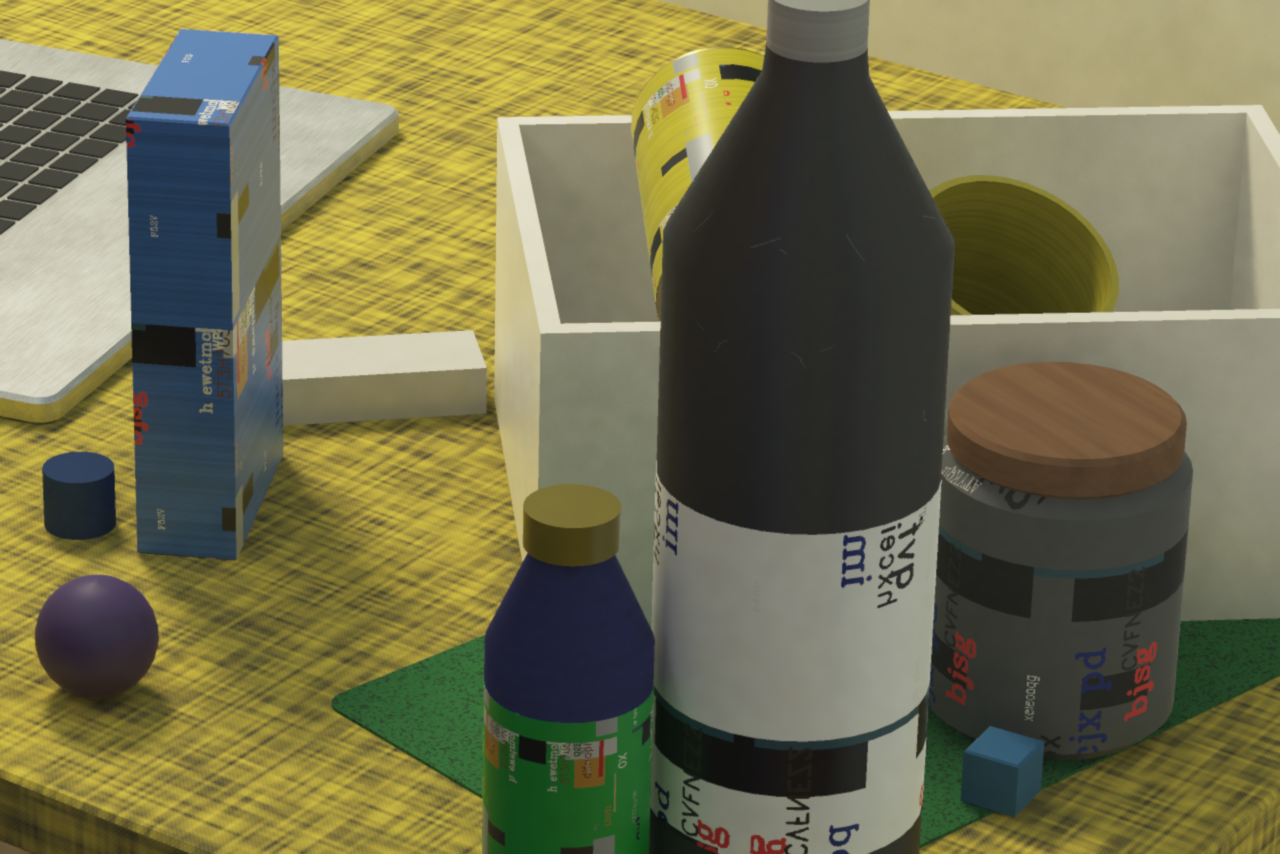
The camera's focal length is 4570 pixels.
[request] depth from camera for the jar at pixel (1060, 557)
[reply] Around 1.52 meters
[request] am i right that the spot at pixel (1060, 262) is further from camera than the bottle at pixel (568, 689)
Write 1 for yes and 0 for no.
[reply] 1
[request] Can you tell me which is farther away, the spot at pixel (910, 726) or the box at pixel (206, 292)?
[reply] The box at pixel (206, 292)
[request] depth from camera for the cylinder at pixel (79, 495)
[reply] Around 1.69 meters
[request] How far are the jar at pixel (1060, 557) and the spot at pixel (1164, 690) from each other?
[reply] Around 0.08 meters
[request] Find the depth of the spot at pixel (1164, 690).
[reply] Around 1.57 meters
[request] What's the depth to the spot at pixel (13, 769)?
[reply] Around 1.54 meters
